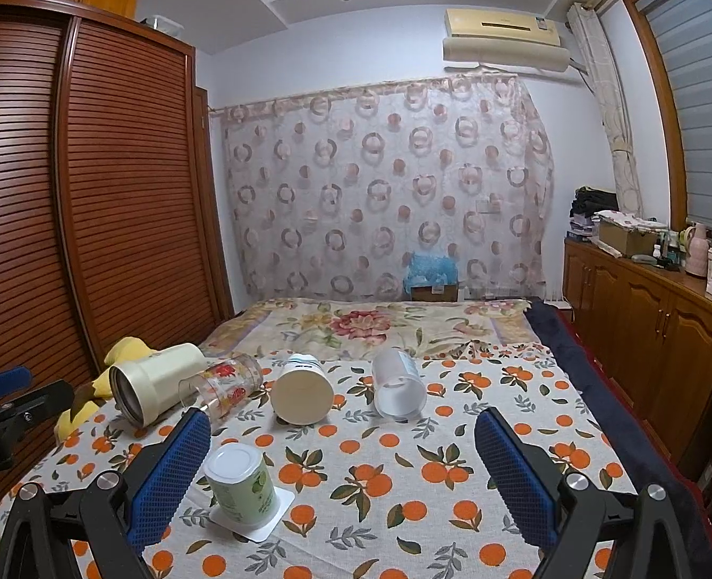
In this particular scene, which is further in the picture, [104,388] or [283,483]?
[104,388]

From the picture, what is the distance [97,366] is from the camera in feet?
2.53

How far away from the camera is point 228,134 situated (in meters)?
2.20

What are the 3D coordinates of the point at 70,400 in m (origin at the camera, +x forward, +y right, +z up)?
(0.128, -0.167, -0.060)

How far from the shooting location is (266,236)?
2374 mm

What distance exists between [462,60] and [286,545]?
8.181 ft

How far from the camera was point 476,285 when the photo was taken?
2.17 meters

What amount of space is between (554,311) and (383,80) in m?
1.82

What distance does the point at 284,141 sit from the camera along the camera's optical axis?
7.089 ft

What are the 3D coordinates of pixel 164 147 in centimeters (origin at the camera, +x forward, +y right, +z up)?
(110.2, -77.8, 61.3)

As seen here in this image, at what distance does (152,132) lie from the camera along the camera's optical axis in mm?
1014

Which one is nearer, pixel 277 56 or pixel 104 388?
pixel 104 388

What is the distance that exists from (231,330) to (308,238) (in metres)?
1.21

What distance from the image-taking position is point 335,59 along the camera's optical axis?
1958 mm

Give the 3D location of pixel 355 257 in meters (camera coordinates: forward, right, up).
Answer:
(2.307, -0.001, 0.229)

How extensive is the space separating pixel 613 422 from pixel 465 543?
727mm

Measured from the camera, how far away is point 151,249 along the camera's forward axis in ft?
3.50

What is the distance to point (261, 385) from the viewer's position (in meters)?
0.44

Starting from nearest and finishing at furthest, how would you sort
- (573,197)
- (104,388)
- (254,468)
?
(254,468)
(104,388)
(573,197)

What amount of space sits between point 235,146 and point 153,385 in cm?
233.4

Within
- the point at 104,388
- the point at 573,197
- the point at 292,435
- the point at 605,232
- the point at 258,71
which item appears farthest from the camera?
the point at 258,71

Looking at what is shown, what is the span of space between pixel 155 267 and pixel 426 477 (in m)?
1.20
